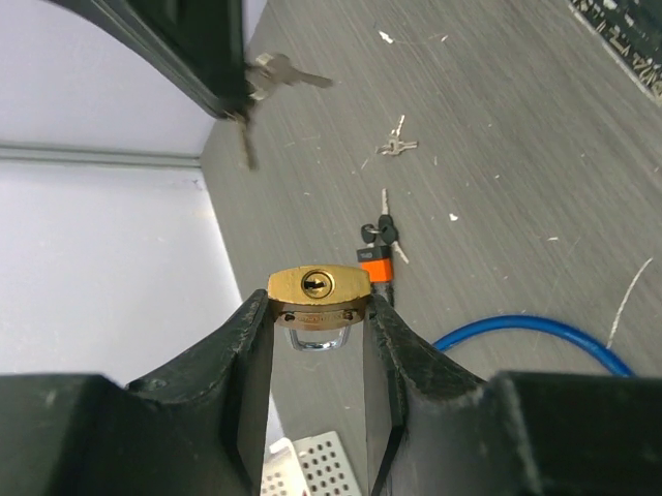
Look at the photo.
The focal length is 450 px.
Which is farther from the spot the photo was taken from, point (534, 416) or point (599, 244)? point (599, 244)
Please determine how far apart point (253, 245) and point (419, 64) are. 458 mm
Check whether the distance from the camera to point (349, 459) is below 1200 mm. yes
Which sits in front relative to the camera, point (419, 64) or point (253, 245)? point (419, 64)
which is nearer, point (264, 128) or point (498, 173) point (498, 173)
What's the straight distance from point (599, 244) over to point (534, 416)? 374 mm
